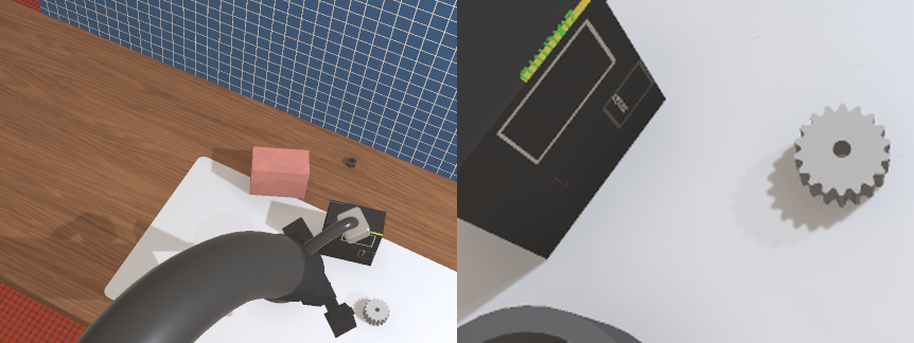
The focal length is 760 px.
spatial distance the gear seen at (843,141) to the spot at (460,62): 143 millimetres
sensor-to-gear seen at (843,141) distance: 295 millimetres
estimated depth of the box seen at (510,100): 241 millimetres
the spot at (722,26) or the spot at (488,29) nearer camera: The spot at (488,29)
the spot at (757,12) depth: 337 millimetres
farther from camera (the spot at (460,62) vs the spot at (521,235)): The spot at (521,235)
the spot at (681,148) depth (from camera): 326 millimetres
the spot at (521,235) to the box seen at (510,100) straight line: 71 millimetres
